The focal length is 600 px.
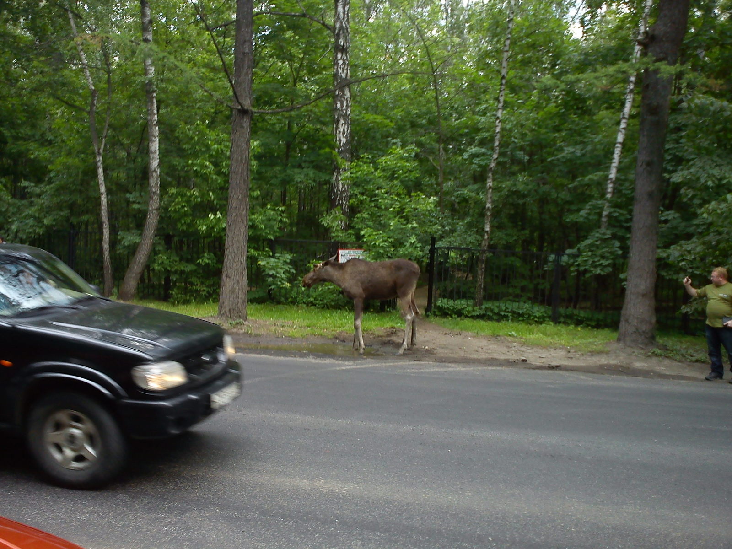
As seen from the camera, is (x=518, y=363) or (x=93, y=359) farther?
(x=518, y=363)

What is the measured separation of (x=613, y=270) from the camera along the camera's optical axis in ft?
53.8

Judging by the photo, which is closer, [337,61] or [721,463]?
[721,463]

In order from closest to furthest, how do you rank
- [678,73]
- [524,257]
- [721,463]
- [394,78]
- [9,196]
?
[721,463] → [678,73] → [524,257] → [9,196] → [394,78]

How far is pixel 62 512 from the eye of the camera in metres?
4.29

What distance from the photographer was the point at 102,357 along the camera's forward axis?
4.52 m

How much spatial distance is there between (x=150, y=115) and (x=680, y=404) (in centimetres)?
1531

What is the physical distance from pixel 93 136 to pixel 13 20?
21.8ft

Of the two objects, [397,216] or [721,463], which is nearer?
[721,463]

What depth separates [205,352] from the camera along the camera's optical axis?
5242 millimetres

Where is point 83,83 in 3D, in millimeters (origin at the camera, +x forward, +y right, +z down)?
(19938, -9404, -6353)

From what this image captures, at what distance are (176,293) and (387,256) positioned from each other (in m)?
6.96

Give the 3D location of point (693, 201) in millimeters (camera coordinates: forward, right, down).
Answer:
(13812, 7561, -1686)

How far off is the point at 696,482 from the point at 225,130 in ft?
58.6

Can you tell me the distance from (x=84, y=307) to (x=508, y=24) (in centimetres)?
1422

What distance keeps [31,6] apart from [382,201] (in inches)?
552

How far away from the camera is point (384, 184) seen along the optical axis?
16500mm

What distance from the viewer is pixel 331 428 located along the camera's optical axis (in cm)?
641

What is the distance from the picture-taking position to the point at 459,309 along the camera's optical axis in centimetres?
1628

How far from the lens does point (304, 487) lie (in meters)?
4.85

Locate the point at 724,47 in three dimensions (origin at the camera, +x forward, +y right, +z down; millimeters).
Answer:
(14578, 8750, -5527)

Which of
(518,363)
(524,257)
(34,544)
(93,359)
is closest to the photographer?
(34,544)

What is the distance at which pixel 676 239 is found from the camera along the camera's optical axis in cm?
1514
